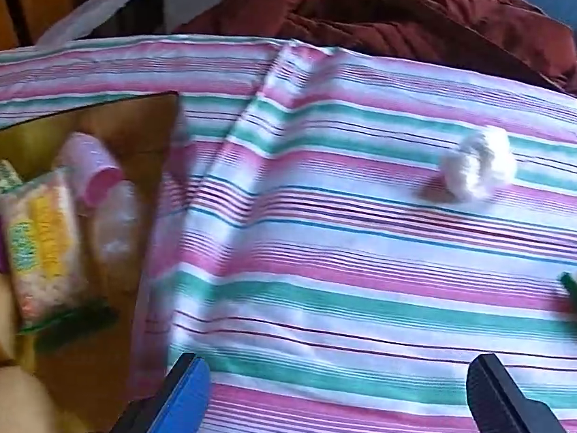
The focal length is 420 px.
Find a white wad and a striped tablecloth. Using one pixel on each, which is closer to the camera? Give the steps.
White wad: at (477, 163), depth ≈ 26.3 cm
Striped tablecloth: at (347, 279), depth ≈ 23.6 cm
Depths: 23.6 < 26.3
Closer: striped tablecloth
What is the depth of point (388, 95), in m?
0.36
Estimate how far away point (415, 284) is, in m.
0.24
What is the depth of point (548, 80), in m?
0.43
